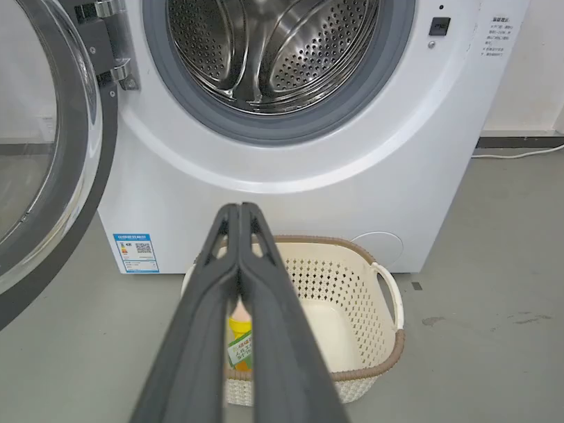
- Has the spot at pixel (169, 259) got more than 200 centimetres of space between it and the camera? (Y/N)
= N
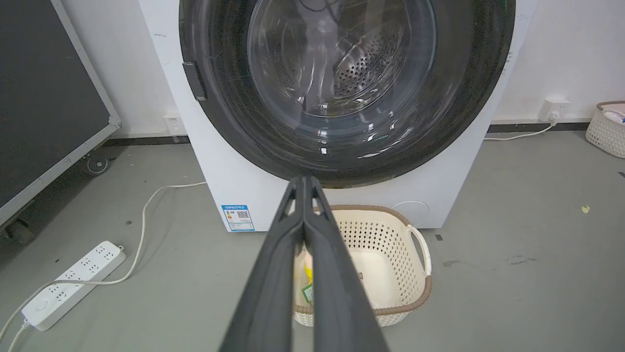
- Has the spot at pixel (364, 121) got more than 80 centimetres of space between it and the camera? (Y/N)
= N
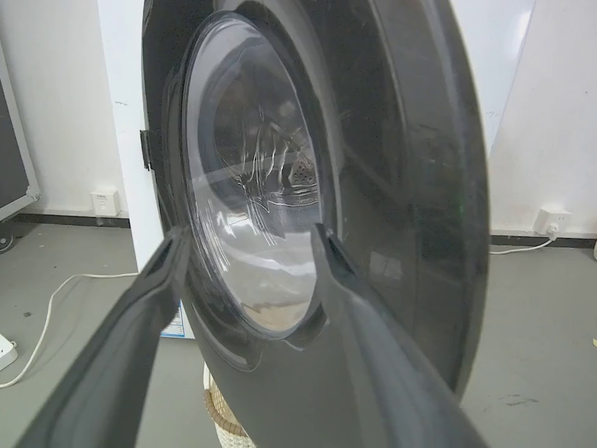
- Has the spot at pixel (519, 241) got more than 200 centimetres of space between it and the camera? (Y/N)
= N
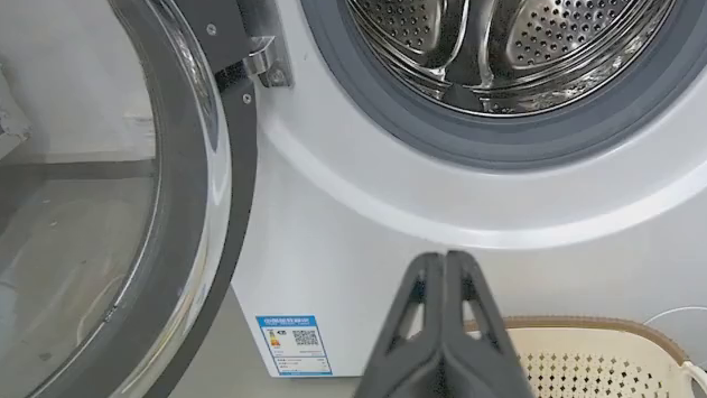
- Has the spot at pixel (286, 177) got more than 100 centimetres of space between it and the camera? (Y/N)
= N
